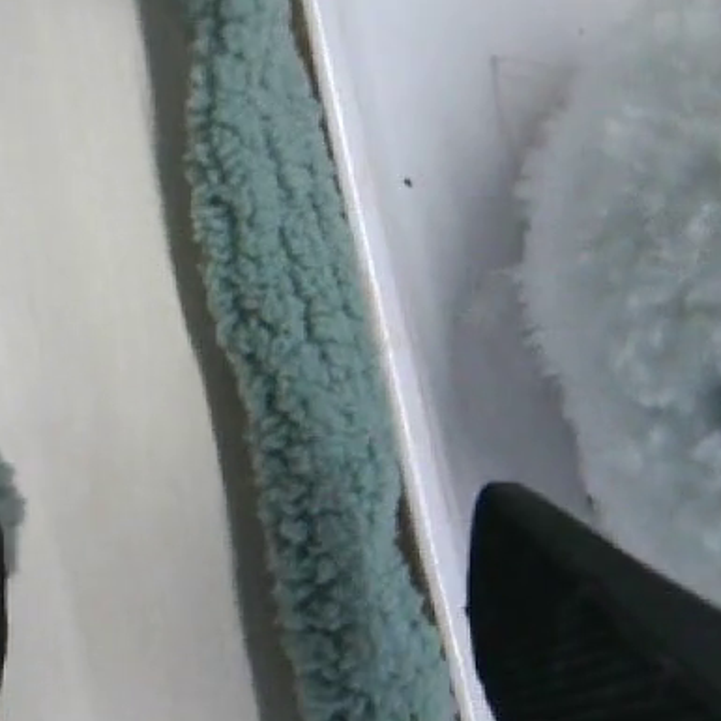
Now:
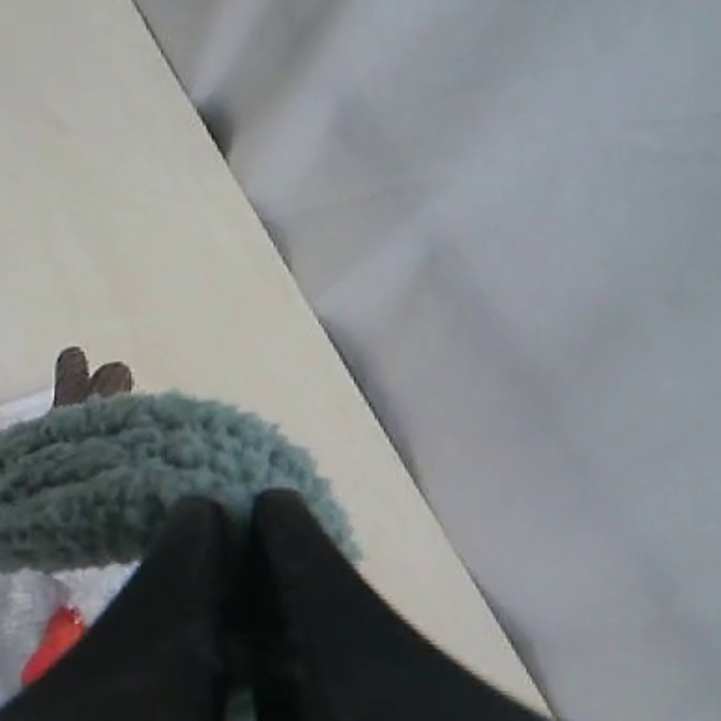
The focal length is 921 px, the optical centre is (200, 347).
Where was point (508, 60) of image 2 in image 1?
out of view
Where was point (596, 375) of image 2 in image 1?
out of view
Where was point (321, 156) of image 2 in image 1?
out of view
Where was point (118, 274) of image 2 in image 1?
out of view
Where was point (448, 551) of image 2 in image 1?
out of view
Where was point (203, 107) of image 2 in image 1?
out of view
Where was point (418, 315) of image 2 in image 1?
out of view
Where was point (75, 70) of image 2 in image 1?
out of view
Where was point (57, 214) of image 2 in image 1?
out of view
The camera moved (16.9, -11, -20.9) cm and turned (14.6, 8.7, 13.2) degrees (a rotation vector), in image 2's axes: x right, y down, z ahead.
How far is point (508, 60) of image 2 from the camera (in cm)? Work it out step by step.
In image 1: out of view, so can't triangulate
Depth ≈ 48.6 cm
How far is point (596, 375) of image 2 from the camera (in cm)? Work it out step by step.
In image 1: out of view, so can't triangulate
Depth ≈ 49.7 cm
